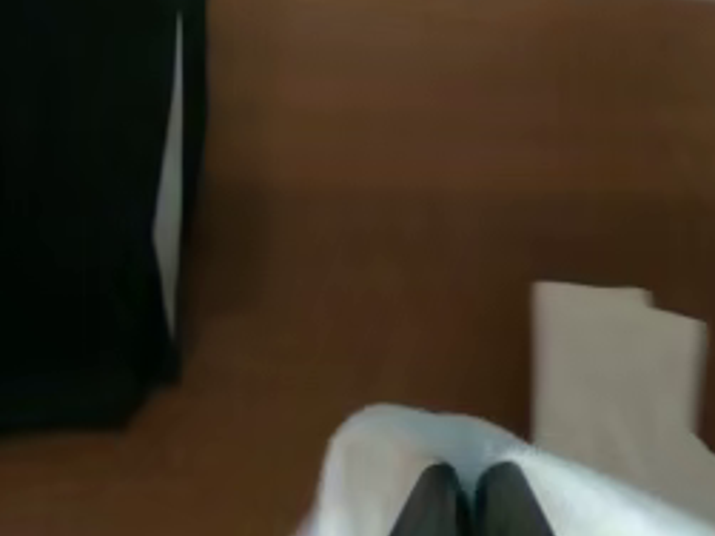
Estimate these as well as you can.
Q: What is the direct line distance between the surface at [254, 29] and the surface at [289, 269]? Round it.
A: 15 centimeters
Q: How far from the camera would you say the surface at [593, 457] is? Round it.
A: 51 centimeters
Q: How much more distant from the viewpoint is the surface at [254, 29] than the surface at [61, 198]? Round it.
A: 13 centimeters
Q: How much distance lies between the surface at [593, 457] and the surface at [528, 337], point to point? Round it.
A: 8 centimeters
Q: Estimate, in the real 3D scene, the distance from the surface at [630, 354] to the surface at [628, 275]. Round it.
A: 5 centimeters
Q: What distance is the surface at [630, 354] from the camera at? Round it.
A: 54 centimeters
